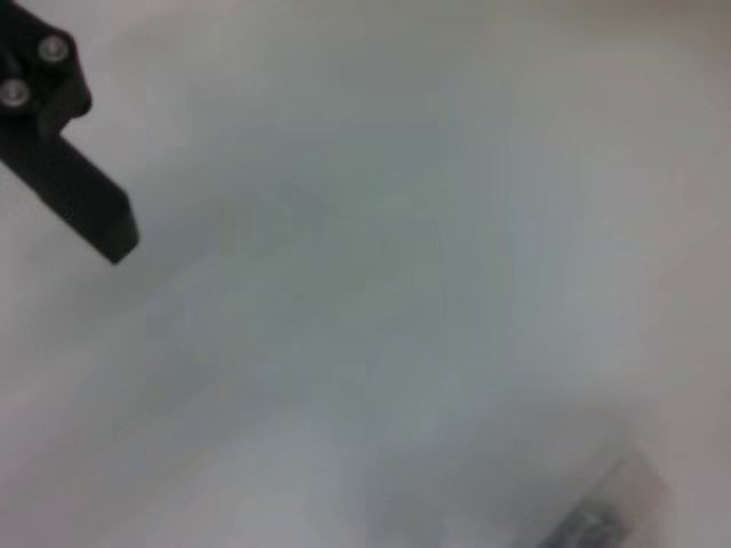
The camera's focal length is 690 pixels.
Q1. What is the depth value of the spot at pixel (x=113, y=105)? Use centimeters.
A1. 25.9

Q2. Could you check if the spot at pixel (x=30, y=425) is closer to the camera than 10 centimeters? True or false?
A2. false

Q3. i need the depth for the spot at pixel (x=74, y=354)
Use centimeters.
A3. 23.3

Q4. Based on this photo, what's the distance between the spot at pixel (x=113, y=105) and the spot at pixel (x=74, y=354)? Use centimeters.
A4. 9.3

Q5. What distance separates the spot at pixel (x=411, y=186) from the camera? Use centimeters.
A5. 23.5

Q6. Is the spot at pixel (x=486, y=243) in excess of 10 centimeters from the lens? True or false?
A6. true

